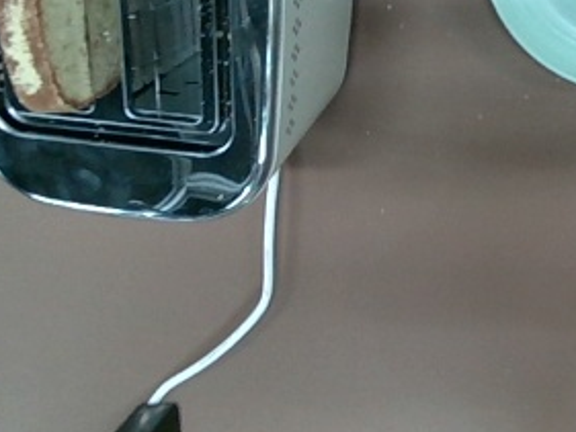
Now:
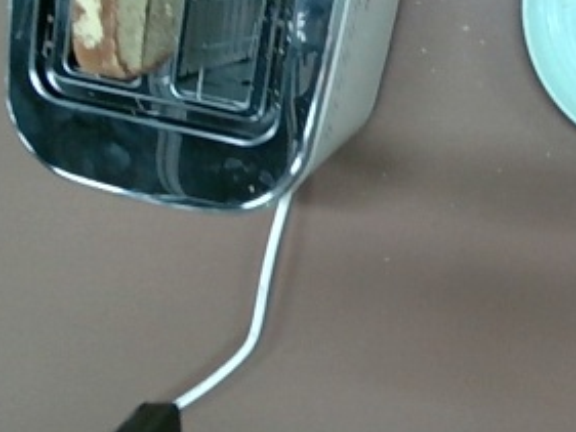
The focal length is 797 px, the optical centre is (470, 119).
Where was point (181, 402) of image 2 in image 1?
[210, 358]
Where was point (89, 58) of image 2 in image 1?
[34, 103]
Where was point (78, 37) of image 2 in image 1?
[19, 87]
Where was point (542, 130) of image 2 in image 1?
[517, 73]
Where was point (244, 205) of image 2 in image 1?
[219, 212]
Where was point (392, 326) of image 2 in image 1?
[396, 272]
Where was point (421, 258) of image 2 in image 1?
[414, 208]
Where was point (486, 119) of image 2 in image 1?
[461, 69]
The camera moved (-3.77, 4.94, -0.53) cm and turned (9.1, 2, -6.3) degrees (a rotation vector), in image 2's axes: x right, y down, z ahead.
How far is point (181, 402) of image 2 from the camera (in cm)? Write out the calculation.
Same point in image 1: (210, 358)
Lens distortion: small
Without the rotation = (210, 358) rotated by (-9.1, -2, 6.3) degrees = (128, 473)
Parallax in y = 473 - 402 = 71 px
Pixels from centre = 473 - 119 = 354 px
Depth = (focal length × move down - pixels from centre × move ahead) / parallax = (797 × 4.94 - 354 × (-0.53)) / 71 = (3937.18 - (-187.62)) / 71 = 4124.8 / 71 = 58.1 cm
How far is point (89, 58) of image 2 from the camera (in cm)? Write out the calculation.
Same point in image 1: (34, 103)
Lens distortion: small
Without the rotation = (34, 103) rotated by (-9.1, -2, 6.3) degrees = (-8, 180)
Parallax in y = 180 - 58 = 122 px
Pixels from centre = 180 - 119 = 61 px
Depth = (focal length × move down - pixels from centre × move ahead) / parallax = (797 × 4.94 - 61 × (-0.53)) / 122 = (3937.18 - (-32.33)) / 122 = 3969.51 / 122 = 32.5 cm
